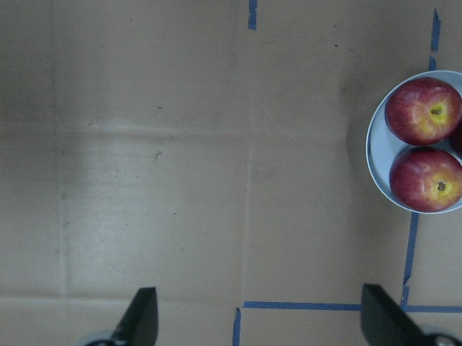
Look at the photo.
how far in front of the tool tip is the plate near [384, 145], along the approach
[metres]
0.28 m

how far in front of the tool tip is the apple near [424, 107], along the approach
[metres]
0.22 m

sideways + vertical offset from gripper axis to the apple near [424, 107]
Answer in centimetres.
right 20 cm / up 11 cm

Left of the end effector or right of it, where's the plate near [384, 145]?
right

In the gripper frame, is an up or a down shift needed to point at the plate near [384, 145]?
up

